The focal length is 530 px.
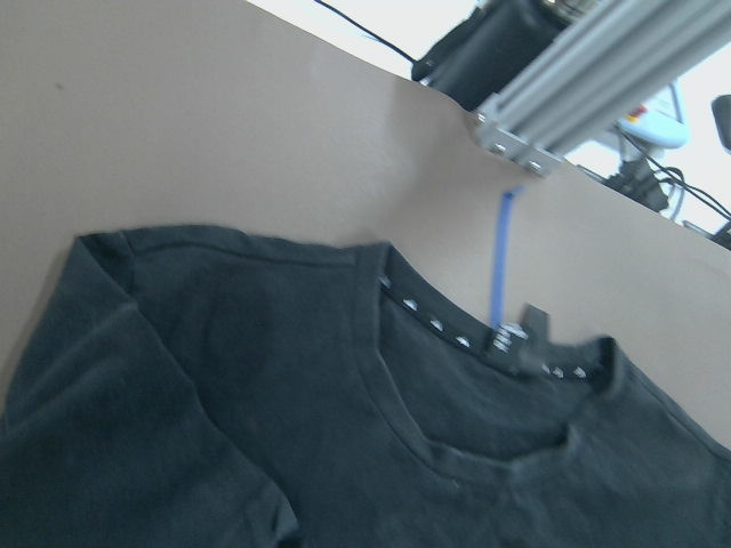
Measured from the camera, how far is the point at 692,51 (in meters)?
0.292

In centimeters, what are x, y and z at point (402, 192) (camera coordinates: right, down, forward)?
(2.4, -5.5, 34.3)

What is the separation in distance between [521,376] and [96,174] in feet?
0.871

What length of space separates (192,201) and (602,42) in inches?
9.56

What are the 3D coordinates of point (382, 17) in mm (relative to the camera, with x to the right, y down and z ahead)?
(17, -272, 557)

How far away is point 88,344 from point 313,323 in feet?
0.349

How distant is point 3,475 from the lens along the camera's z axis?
19.2 centimetres

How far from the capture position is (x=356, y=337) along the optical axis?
0.286 metres

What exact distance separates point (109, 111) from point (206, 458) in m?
0.182

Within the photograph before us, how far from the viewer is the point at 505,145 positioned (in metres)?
0.379

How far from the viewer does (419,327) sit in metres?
0.312

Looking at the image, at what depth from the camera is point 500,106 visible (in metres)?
0.369

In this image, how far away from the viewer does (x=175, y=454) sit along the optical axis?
228mm

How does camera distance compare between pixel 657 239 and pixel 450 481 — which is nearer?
pixel 450 481

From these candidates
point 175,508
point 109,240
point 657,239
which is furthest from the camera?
point 657,239

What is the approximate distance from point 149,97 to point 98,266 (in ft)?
0.341

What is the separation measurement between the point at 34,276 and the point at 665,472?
15.51 inches

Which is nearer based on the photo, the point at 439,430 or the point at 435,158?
the point at 439,430

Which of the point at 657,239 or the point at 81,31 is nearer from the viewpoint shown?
the point at 81,31

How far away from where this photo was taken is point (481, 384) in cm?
31.8

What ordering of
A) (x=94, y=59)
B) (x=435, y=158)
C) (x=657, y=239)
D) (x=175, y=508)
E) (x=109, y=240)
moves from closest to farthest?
(x=175, y=508)
(x=109, y=240)
(x=94, y=59)
(x=435, y=158)
(x=657, y=239)

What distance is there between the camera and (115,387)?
0.217 m

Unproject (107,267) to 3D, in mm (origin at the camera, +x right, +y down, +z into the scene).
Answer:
(-117, -4, 242)
